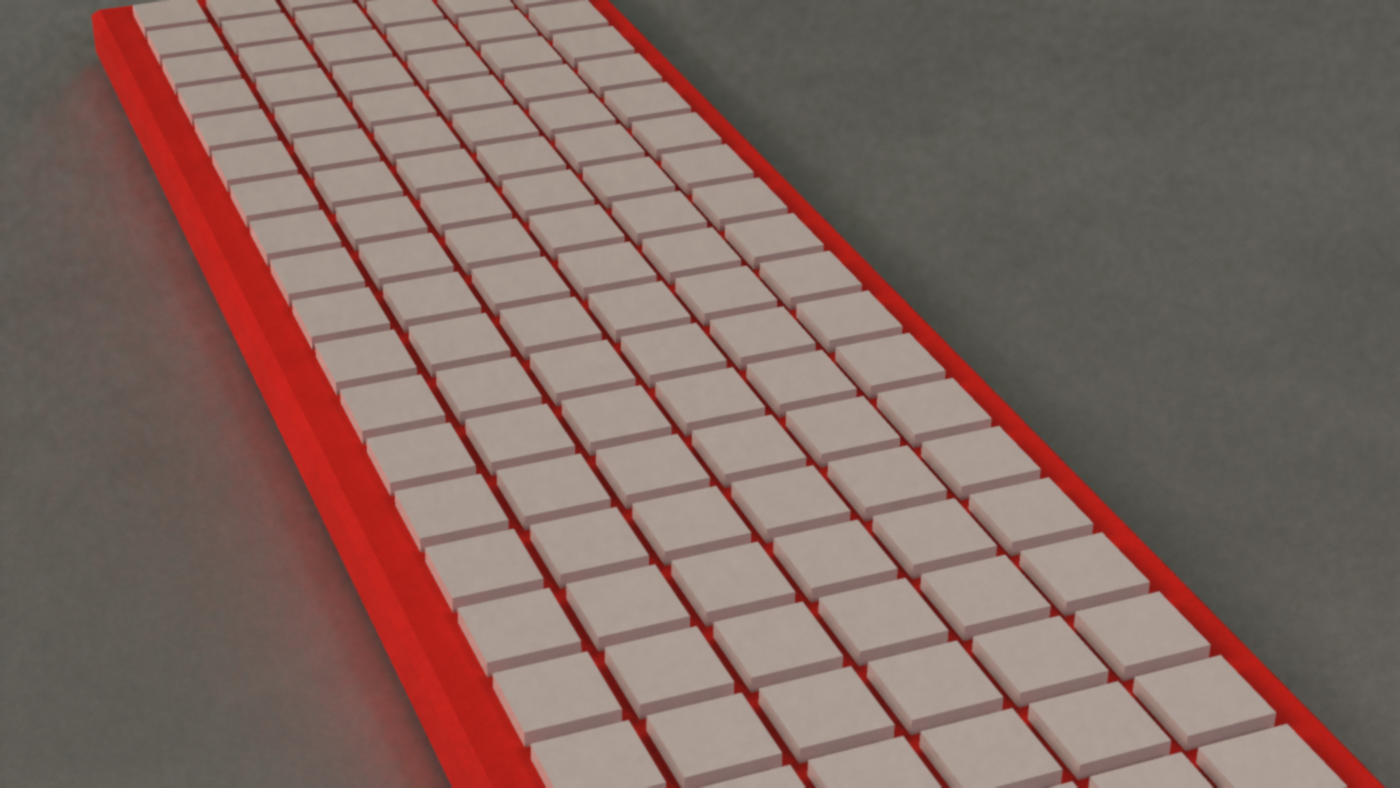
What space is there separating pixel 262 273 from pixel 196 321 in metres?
0.02

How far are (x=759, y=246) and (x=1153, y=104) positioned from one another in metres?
0.15

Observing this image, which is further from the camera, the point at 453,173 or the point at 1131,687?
the point at 453,173

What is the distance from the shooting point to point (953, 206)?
57.2cm

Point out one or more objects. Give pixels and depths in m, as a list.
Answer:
- keyboard (656, 430): 0.453 m

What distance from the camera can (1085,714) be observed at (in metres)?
0.38

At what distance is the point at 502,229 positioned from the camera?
52.3 centimetres

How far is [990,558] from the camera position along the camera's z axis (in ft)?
1.37

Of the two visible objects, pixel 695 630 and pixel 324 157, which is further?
pixel 324 157

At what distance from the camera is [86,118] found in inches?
24.04

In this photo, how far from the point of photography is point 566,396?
1.526 feet

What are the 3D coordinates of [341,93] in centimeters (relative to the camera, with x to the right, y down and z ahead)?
(-8.7, -7.3, 59.1)

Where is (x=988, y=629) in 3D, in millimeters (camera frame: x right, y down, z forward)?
(48, 39, 403)

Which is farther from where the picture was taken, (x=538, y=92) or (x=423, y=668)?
(x=538, y=92)

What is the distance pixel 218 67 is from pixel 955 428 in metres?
0.23

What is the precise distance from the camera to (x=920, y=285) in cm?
53.8

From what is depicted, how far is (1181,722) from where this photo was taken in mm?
379

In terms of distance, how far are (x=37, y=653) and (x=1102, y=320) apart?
235 millimetres
